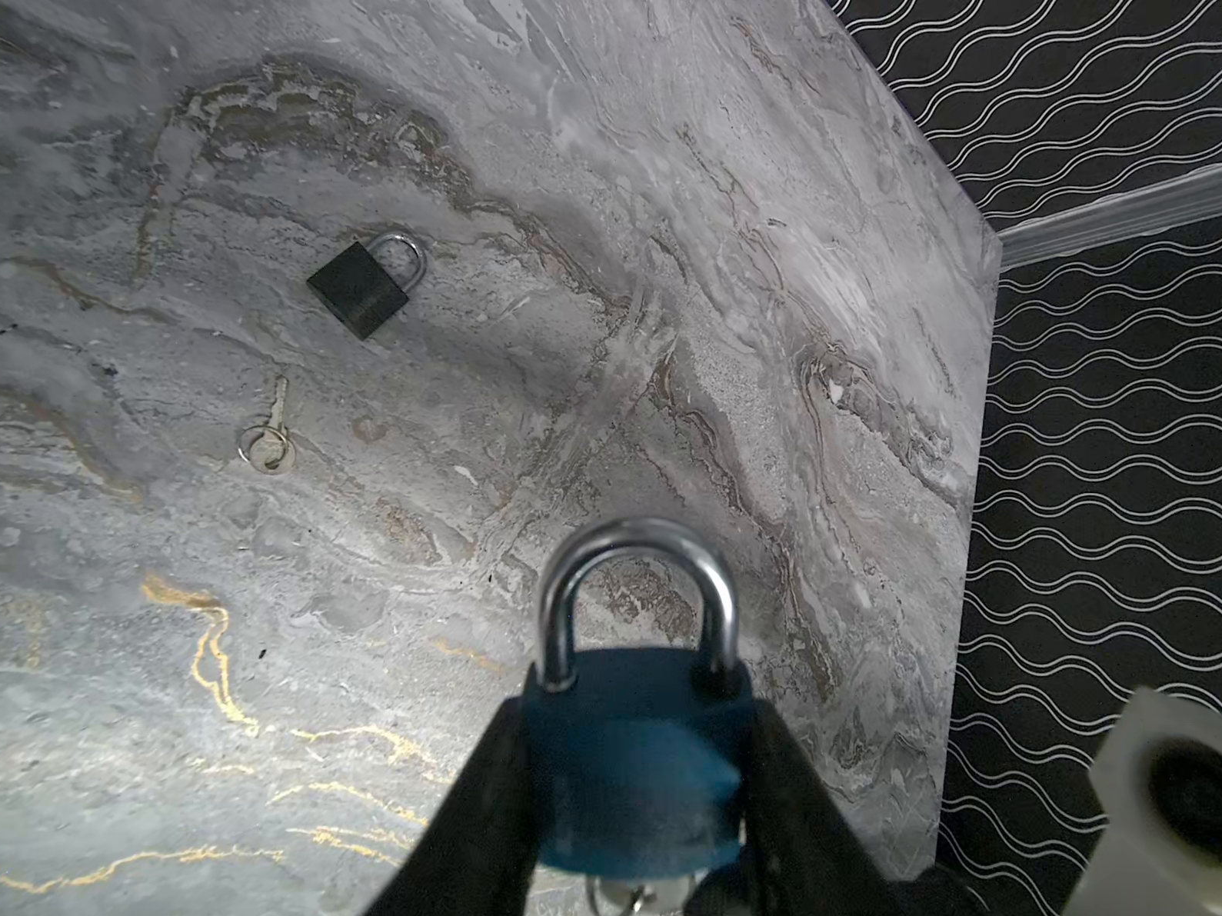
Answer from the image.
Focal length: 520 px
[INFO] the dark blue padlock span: 0.053m
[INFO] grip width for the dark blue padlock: 0.036m
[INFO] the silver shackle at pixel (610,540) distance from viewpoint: 0.077m
